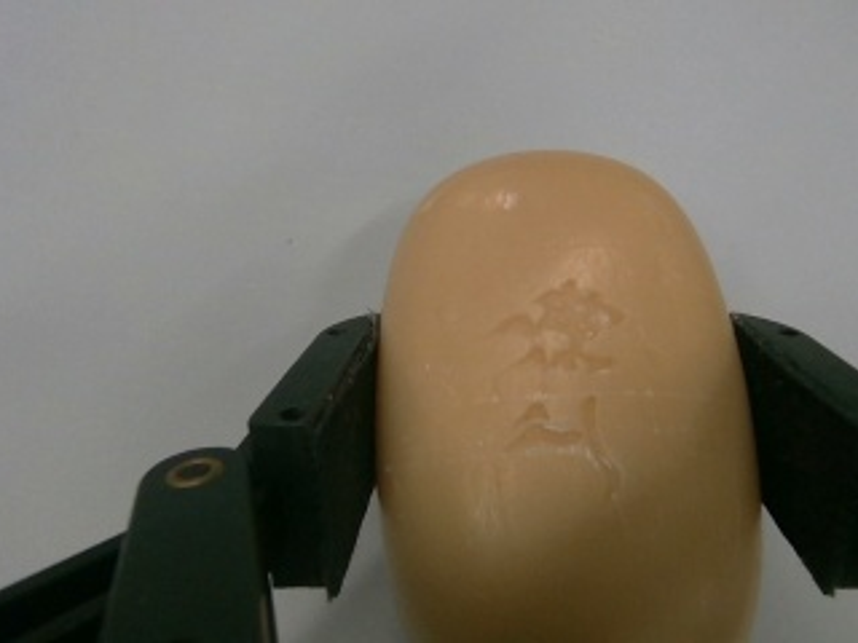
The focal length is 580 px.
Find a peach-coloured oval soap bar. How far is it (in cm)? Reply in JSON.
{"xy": [569, 475], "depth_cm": 7.2}
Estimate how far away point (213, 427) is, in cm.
12.1
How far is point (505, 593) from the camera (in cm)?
7.0
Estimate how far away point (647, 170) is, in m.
0.142
